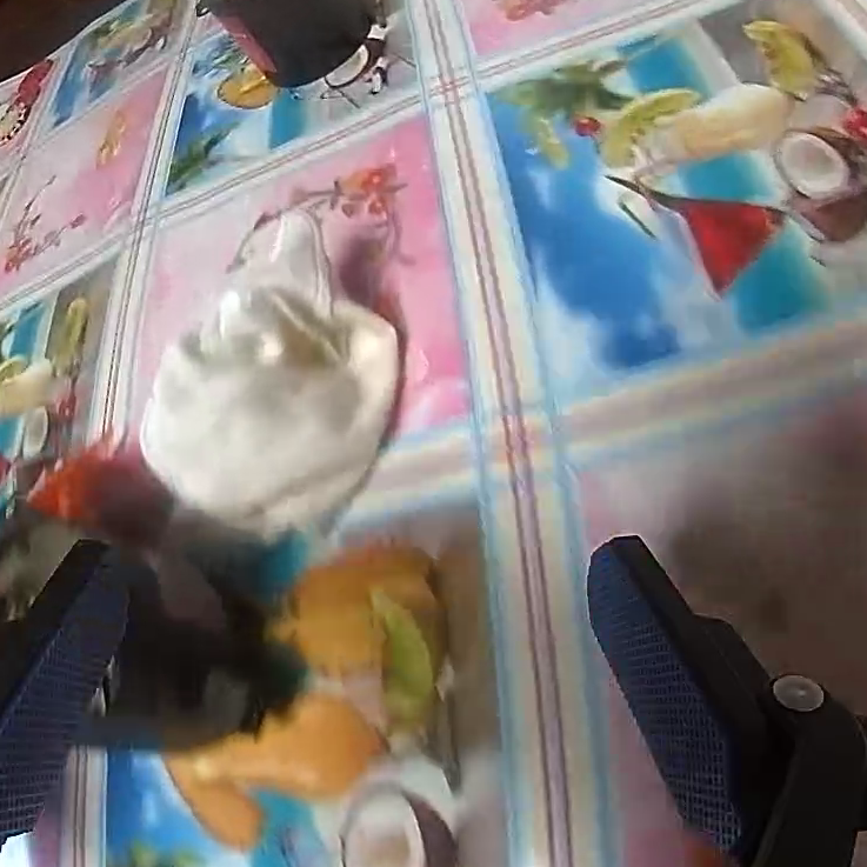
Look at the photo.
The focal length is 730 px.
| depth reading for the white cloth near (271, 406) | 7 inches |
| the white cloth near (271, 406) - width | 2 inches |
